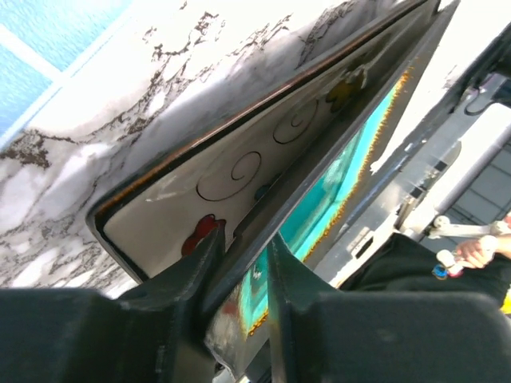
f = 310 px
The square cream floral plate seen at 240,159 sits 3.6 cm from the gripper's fingertips.
